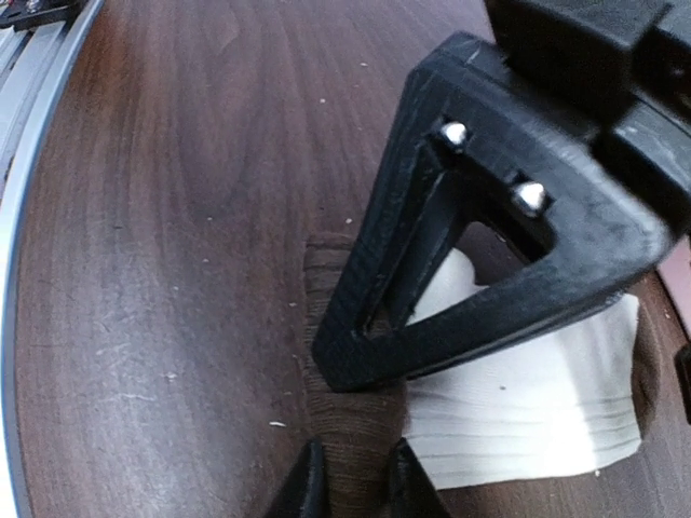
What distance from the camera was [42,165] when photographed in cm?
11.2

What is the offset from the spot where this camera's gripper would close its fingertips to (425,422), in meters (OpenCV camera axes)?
(0.022, -0.002, 0.014)

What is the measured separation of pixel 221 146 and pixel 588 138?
0.13 metres

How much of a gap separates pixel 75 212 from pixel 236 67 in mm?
108

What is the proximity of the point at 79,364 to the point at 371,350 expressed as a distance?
0.09 m

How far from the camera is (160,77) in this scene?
15.0 centimetres

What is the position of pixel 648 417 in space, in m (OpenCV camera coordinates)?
(0.151, 0.081, 0.130)

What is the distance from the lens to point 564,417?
0.389ft

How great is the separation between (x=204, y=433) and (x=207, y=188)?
3.35 inches

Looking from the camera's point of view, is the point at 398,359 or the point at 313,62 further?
the point at 313,62

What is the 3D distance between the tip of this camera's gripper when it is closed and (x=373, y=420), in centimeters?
1.1

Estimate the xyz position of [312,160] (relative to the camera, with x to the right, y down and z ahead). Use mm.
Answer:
(-16, -40, 146)

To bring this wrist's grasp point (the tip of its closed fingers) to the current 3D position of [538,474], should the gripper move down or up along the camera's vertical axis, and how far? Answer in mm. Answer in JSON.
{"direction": "down", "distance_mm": 25}

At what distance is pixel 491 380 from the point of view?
0.12 m

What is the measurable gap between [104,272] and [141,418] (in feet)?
0.16

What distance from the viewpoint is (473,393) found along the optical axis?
0.12 m

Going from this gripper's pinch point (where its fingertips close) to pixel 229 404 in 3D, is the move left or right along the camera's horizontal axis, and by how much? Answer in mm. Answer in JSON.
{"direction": "left", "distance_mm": 37}

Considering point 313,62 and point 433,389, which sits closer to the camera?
point 433,389

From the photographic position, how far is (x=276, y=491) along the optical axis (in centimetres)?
8.7

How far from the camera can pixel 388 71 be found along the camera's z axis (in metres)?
0.20

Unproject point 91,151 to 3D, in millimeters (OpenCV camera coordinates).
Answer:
(-108, -44, 121)

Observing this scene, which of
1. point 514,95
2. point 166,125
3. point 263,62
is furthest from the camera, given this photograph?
point 263,62

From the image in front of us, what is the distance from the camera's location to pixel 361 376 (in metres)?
0.09

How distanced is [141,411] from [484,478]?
110mm

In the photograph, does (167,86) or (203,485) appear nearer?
(203,485)

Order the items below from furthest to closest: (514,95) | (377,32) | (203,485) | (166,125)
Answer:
1. (377,32)
2. (166,125)
3. (203,485)
4. (514,95)

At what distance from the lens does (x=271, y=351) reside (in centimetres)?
10.7
